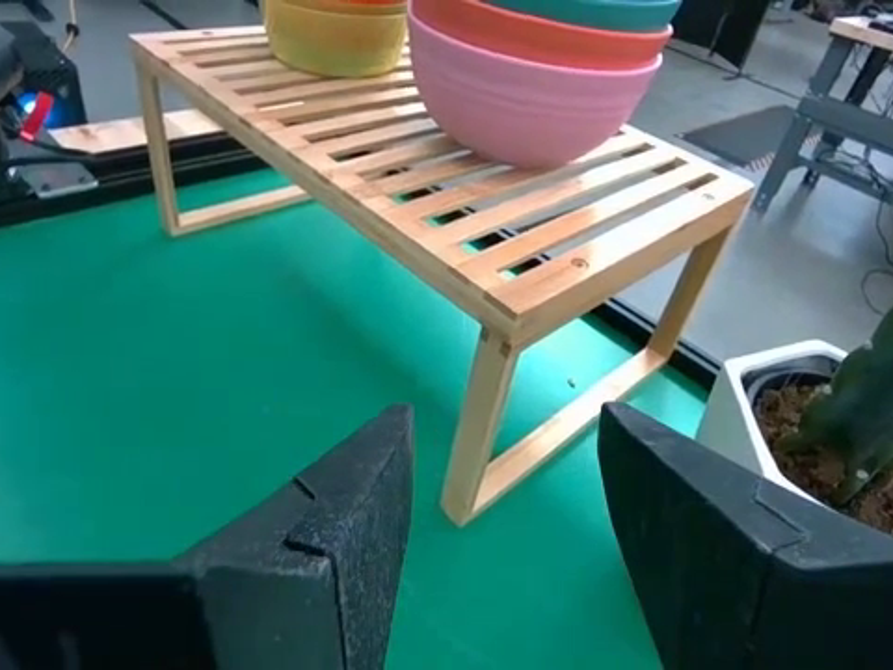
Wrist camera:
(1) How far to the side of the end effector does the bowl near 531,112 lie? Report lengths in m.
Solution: right: 0.025
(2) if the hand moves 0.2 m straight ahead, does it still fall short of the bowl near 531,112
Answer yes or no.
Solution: yes
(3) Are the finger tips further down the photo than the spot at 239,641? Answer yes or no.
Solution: no
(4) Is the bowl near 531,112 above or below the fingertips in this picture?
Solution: above
